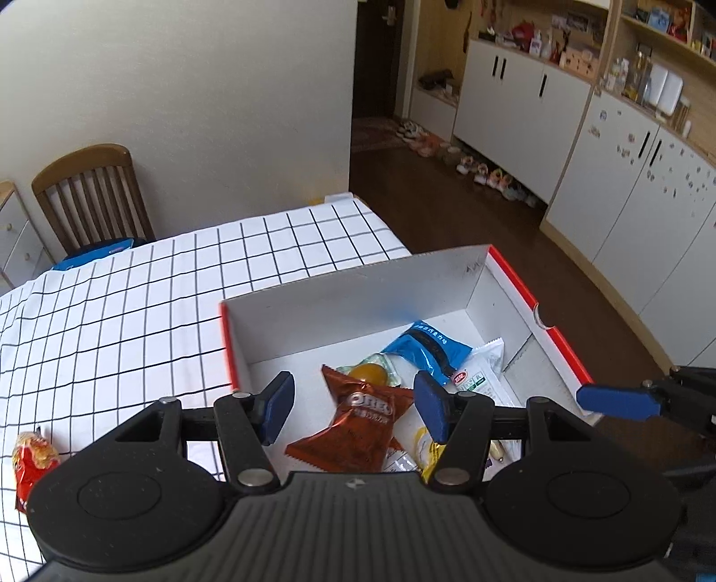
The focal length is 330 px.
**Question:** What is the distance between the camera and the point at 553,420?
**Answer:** Approx. 8.1 cm

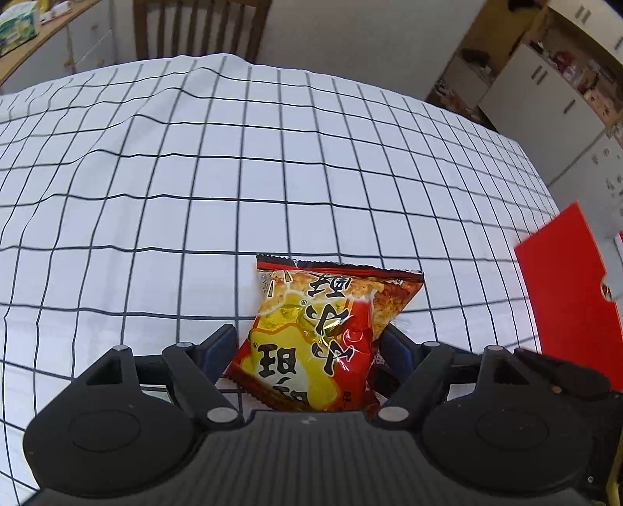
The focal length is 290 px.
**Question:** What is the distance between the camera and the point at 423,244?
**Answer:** Approx. 24.6 cm

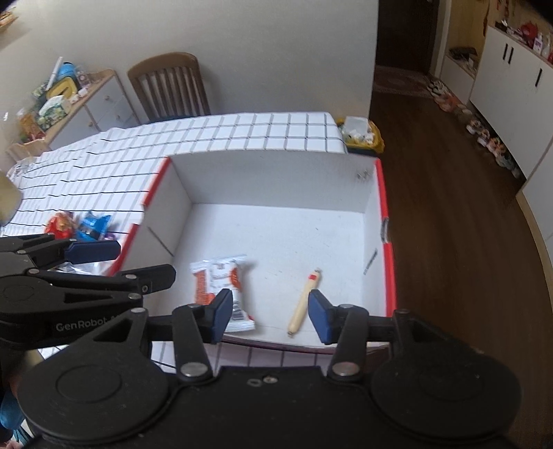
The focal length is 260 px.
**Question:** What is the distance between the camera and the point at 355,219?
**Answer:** Approx. 34.8 cm

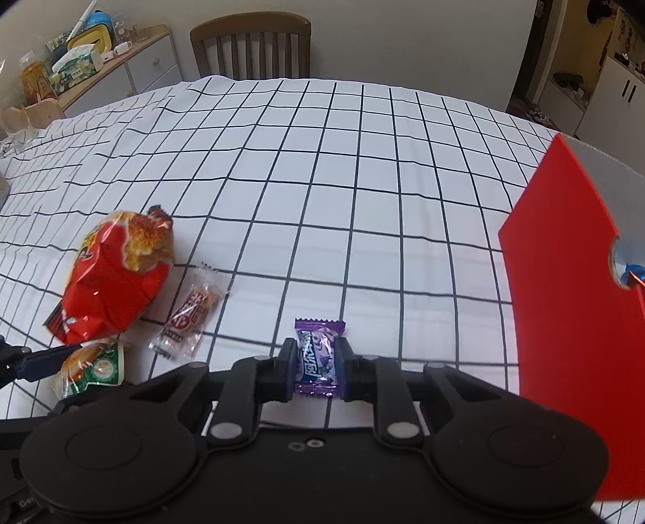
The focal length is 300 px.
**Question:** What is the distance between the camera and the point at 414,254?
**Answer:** Approx. 20.3 cm

